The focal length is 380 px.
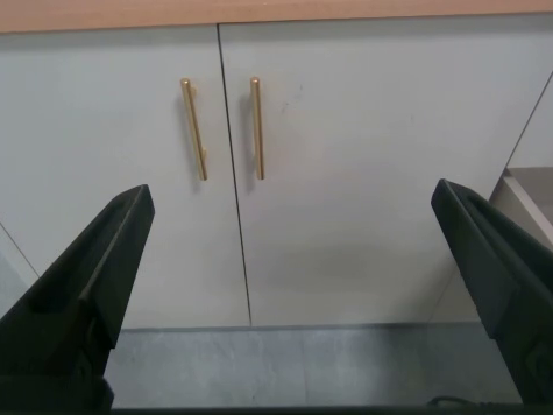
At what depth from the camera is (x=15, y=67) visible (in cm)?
41.6

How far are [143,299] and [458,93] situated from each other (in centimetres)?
64.1

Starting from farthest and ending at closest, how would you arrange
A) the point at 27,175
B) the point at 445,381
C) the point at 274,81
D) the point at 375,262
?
1. the point at 445,381
2. the point at 375,262
3. the point at 27,175
4. the point at 274,81

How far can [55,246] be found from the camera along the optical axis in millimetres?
621

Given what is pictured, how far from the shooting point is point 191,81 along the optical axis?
437 mm

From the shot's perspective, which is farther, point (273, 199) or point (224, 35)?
point (273, 199)

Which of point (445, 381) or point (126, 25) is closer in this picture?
point (126, 25)

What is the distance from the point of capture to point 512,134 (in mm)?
516

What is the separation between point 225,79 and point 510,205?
18.23 inches

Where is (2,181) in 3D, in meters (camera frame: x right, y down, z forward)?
(-0.397, -0.038, 0.525)

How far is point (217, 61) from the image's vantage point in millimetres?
423

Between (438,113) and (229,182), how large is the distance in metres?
0.295

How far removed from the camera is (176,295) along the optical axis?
72.8cm

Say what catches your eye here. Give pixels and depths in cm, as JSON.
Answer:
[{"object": "cabinet doors", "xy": [227, 173], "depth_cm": 53.4}]

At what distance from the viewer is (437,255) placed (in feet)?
2.246

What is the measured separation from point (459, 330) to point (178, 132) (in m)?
0.822

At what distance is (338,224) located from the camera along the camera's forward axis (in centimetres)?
61.7

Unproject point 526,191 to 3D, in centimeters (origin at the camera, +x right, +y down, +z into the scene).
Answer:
(40.4, -2.5, 61.2)
